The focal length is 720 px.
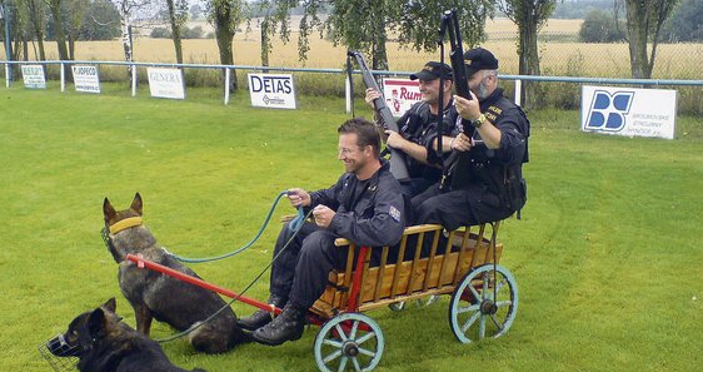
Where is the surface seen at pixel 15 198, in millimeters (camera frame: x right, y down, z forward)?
(-4895, 182, 10346)

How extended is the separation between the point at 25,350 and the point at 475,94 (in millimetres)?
3871

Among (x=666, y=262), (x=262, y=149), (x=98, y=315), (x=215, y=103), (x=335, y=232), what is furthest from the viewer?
(x=215, y=103)

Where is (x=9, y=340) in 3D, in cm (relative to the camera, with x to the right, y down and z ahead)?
(-266, 120, 553)

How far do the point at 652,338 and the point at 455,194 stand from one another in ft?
6.41

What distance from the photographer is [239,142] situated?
1467 cm

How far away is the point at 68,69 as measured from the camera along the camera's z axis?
32.2m

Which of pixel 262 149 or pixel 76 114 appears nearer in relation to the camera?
pixel 262 149

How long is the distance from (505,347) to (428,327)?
0.68 meters

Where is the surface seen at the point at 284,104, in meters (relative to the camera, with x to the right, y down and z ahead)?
(-1.79, -2.18, 19.15)

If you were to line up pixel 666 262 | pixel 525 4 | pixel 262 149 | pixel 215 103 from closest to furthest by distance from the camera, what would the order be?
pixel 666 262, pixel 262 149, pixel 525 4, pixel 215 103

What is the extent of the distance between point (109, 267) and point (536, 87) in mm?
12769

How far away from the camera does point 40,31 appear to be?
36.1 meters

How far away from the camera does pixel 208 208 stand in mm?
9707

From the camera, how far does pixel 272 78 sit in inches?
755

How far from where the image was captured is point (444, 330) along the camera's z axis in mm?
5812

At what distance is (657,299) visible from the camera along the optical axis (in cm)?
638

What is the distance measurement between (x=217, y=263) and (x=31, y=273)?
1.83 metres

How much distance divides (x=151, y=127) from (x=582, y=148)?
380 inches

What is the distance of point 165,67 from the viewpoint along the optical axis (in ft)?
73.7

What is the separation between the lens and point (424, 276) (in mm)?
5181

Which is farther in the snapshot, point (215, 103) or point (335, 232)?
point (215, 103)

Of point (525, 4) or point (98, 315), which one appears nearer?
point (98, 315)
